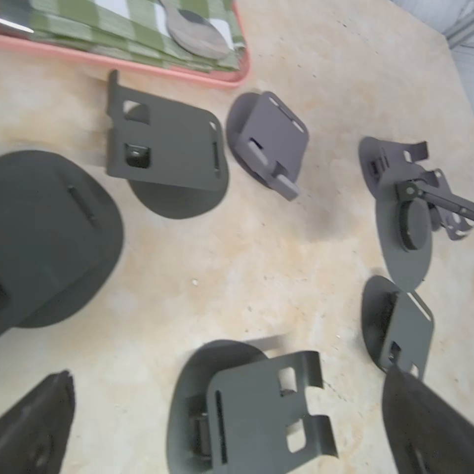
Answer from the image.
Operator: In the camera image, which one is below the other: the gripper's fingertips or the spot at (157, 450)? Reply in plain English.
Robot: In the camera image, the spot at (157, 450) is below the gripper's fingertips.
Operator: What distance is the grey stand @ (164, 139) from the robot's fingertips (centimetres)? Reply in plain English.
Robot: Measured from the fingertips, the grey stand @ (164, 139) is 14.5 cm away.
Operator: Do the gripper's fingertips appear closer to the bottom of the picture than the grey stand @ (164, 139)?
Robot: Yes.
